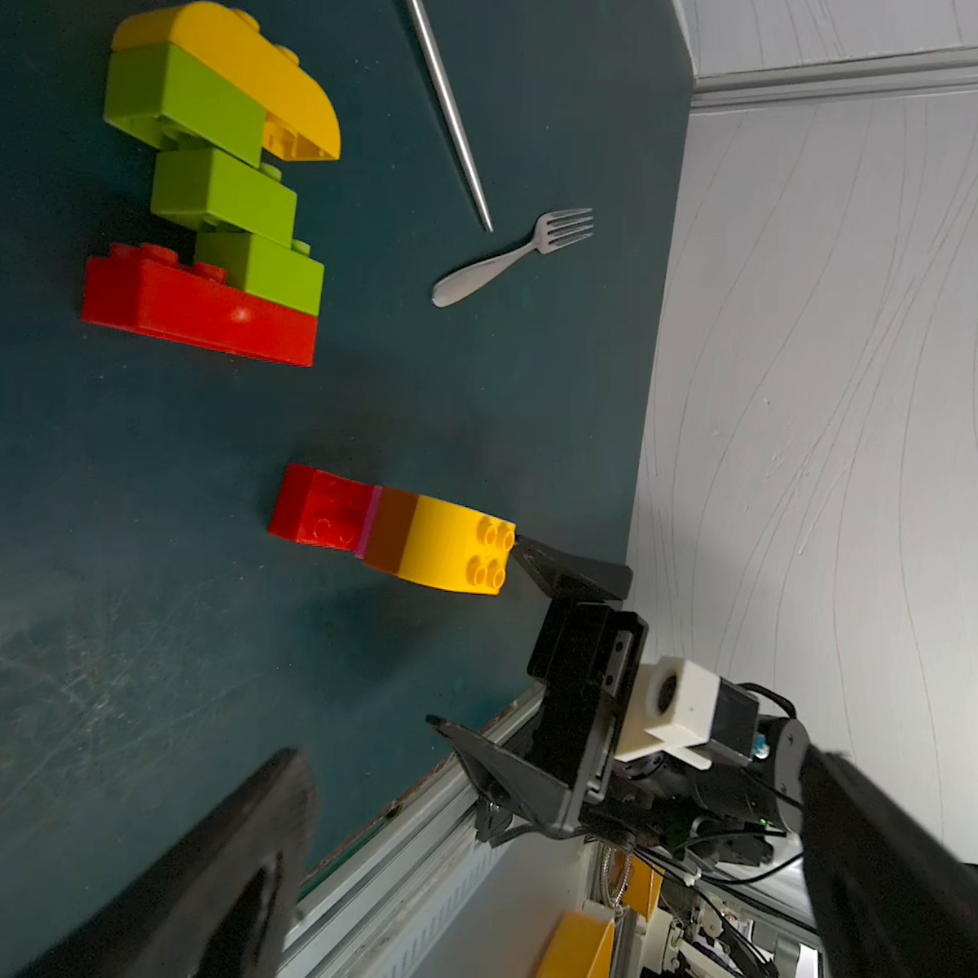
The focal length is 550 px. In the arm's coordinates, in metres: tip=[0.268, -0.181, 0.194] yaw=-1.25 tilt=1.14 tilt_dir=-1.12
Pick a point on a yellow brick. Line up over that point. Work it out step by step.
Yellow brick: pixel (459, 541)
Where the gripper would land: (15, 555)
Gap right in the picture: about 0.105 m
Gap up in the picture: about -0.026 m (measured parallel to the ground, though from here the point appears above the landing spot)
Picture right, in the arm's axes = (cos(yaw), sin(yaw)) = (cos(-1.25), sin(-1.25)) = (0.315, -0.949)
Picture up, in the arm's axes = (-sin(yaw), cos(yaw)) = (0.949, 0.315)
Move = gap right * picture right + gap up * picture up = 0.105 * (0.315, -0.949) + (-0.026) * (0.949, 0.315) = (0.008, -0.108) m
Goal = tip + move = (0.268, -0.181) + (0.008, -0.108) = (0.276, -0.289) m
Distance to move = sqrt(0.008^2 + (-0.108)^2) = 0.108 m
Lined up already (within 0.02 m)? 0.108 >= 0.02, so no
